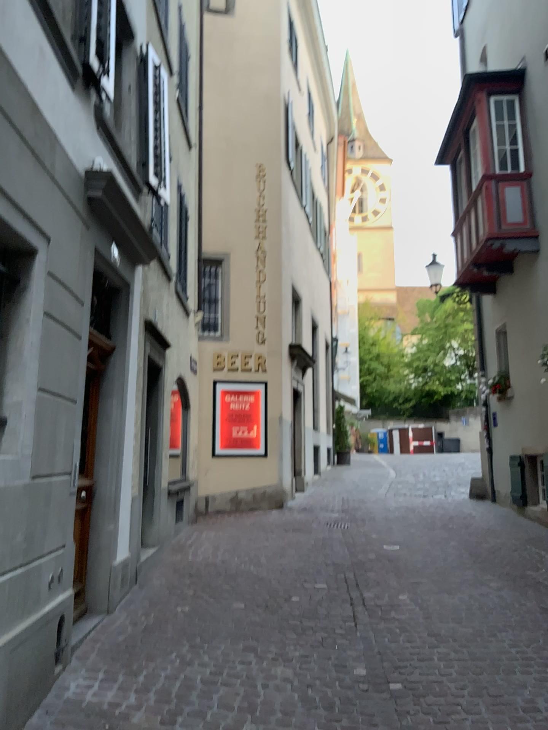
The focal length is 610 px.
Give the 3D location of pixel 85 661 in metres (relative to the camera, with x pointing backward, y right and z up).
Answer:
(-3.65, -1.13, -1.78)

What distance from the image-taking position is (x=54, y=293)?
327 centimetres

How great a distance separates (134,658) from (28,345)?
2072 millimetres

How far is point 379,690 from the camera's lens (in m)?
3.50

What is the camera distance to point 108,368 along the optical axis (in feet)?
15.6

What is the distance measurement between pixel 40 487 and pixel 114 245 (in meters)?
1.95

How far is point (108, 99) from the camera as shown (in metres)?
4.15

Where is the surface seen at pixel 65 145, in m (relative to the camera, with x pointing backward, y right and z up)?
(-3.41, -1.16, 1.21)

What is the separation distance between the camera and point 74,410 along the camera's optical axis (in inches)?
146

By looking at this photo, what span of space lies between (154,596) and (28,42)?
12.8 feet

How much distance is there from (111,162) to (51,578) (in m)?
2.75

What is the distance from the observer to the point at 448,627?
4484mm

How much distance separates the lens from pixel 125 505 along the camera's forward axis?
4.93 meters

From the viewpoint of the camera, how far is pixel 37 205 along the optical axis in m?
2.96

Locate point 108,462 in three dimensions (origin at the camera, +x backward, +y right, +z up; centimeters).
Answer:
(-470, -128, -76)

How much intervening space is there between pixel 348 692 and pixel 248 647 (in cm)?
80

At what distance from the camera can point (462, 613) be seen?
4.76m
